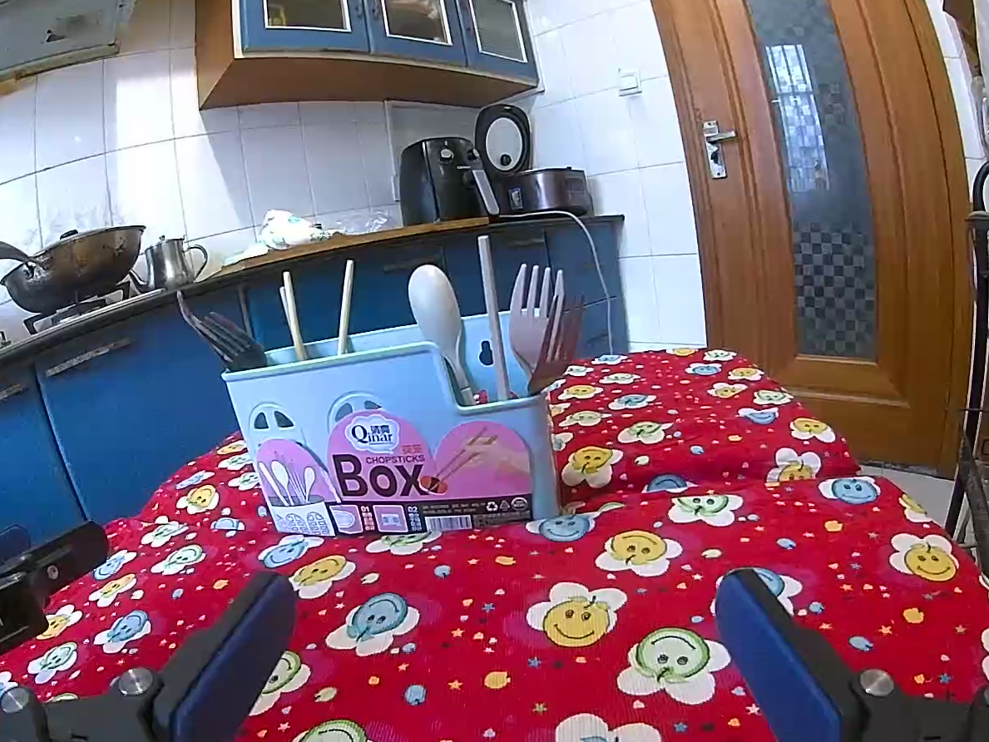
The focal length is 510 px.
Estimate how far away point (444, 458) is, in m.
0.269
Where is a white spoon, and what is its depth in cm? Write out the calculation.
Location: (437, 325)
Edges: (420, 266), (465, 390)
Size in pixels = sqrt((465 - 420)**2 + (390 - 266)**2) = 132 px
Actual size ~ 8.0 cm
Distance from the camera = focal length * actual size / size in pixels = 510 * 8.0 / 132 = 30.9 cm
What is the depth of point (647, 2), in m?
1.157
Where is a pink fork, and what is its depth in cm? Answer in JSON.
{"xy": [533, 317], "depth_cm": 23.1}
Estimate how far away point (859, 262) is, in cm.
111.6
